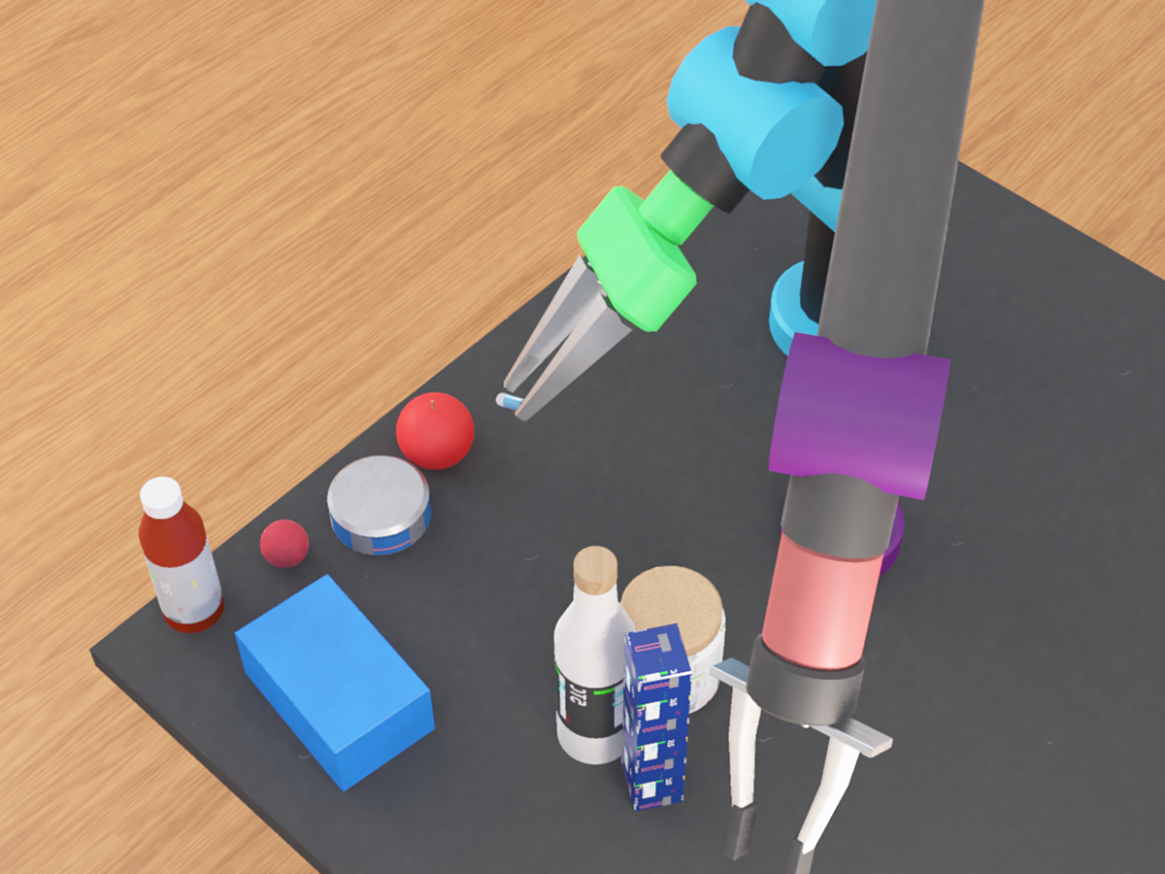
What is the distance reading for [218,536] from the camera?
2.465 metres

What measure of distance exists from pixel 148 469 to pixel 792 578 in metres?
1.618

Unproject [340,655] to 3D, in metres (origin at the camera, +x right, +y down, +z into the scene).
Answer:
(-0.187, 0.168, 1.520)

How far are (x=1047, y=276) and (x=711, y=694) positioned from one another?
0.566 m

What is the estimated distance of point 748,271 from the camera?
1849mm

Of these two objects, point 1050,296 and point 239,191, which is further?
point 239,191

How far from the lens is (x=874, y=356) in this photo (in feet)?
3.360

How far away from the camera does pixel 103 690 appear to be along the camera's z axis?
2328 millimetres

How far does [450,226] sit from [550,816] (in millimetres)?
1430

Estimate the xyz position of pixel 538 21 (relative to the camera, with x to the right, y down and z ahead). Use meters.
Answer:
(-0.069, -0.647, 3.067)

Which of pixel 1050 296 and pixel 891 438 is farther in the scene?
pixel 1050 296

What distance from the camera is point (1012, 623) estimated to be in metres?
1.607

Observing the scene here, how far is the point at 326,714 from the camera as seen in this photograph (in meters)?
1.488

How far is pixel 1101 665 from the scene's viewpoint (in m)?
1.582

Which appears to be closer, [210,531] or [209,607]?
[209,607]

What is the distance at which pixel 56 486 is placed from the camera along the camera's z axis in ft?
8.253

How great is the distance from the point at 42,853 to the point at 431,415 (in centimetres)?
86.3
